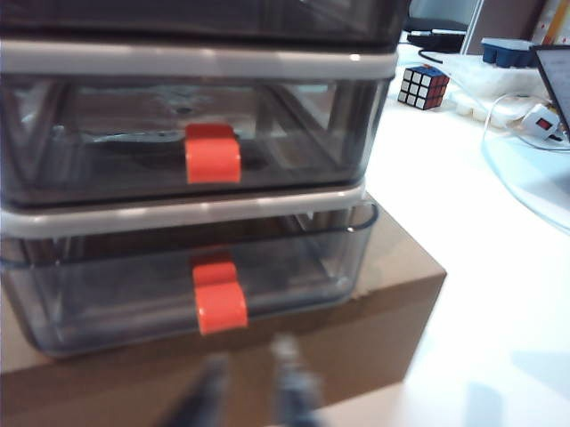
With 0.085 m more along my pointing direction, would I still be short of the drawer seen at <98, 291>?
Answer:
Nope
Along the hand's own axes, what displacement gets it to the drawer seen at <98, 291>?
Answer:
Left 2.5 in, down 0.8 in and forward 2.1 in
